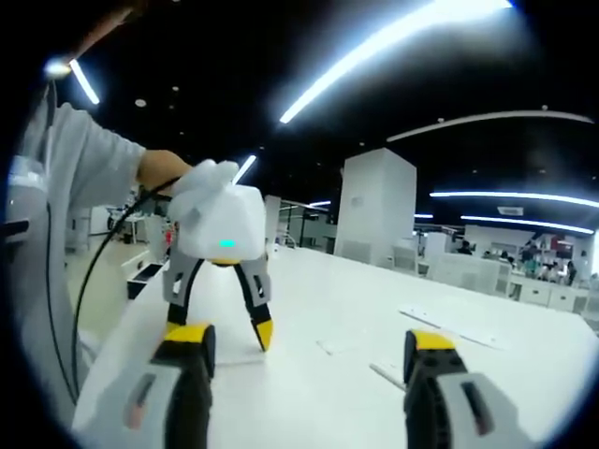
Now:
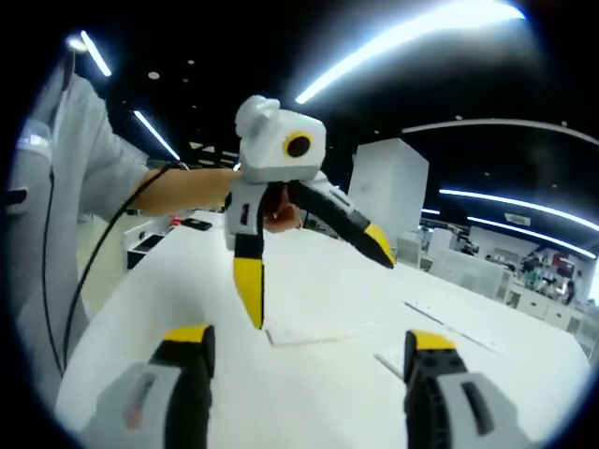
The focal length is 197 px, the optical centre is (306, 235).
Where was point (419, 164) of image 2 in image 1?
[407, 171]
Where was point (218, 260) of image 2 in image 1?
[215, 286]
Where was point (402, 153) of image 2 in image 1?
[389, 163]
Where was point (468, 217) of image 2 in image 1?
[461, 216]
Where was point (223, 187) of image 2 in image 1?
moved
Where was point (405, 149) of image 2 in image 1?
[391, 158]
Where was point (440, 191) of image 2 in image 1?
[431, 195]
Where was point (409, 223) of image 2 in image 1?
[402, 231]
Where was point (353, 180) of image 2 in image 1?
[343, 194]
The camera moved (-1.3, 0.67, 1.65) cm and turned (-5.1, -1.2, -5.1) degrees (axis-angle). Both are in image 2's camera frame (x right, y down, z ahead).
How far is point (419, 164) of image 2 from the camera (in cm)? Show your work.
Same point in image 1: (407, 171)
Lens distortion: too large to triangulate
Depth by eye: about 282.2 cm
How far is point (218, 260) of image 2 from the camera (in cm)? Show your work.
Same point in image 1: (215, 286)
Lens distortion: too large to triangulate
Depth by eye: about 43.0 cm
